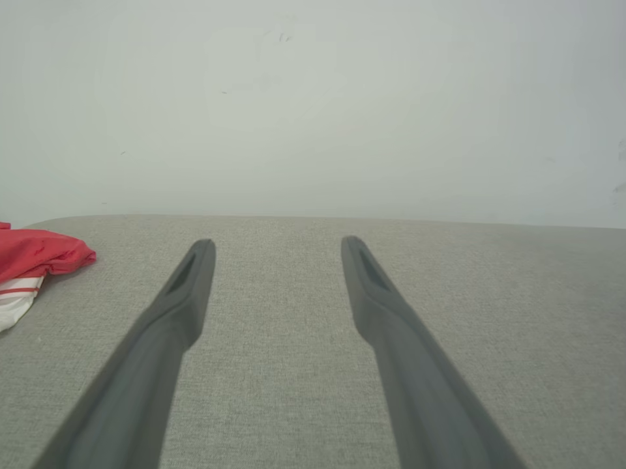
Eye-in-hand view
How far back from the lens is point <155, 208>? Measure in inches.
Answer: Roughly 25.7 inches
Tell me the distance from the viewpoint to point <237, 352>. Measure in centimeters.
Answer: Roughly 25.1 centimeters
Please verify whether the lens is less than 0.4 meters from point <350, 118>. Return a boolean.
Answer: False
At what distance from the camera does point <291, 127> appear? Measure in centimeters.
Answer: Roughly 59.5 centimeters
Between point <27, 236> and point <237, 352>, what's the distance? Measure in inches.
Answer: Roughly 9.4 inches
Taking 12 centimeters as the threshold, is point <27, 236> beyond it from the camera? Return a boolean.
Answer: True
